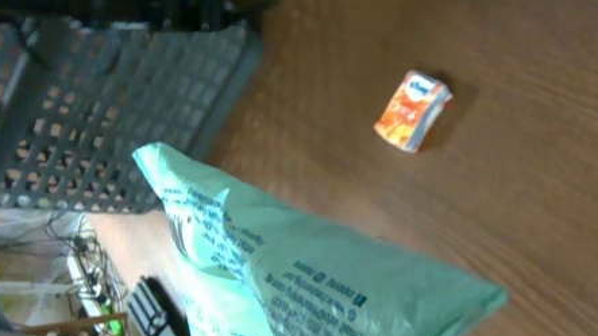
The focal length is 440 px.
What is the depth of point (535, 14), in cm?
42.6
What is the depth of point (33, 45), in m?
0.432
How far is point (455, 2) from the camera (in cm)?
47.9
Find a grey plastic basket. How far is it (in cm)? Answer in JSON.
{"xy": [39, 120], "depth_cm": 51.2}
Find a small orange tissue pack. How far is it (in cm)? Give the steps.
Pixel: (423, 95)
Opposite edges: (391, 143), (433, 79)
Span in pixels = sqrt((433 - 391)^2 + (143 - 79)^2) = 77 px
Real span: about 7.8 cm
Distance from the camera = focal length * real span / span in pixels = 440 * 7.8 / 77 = 44.6 cm
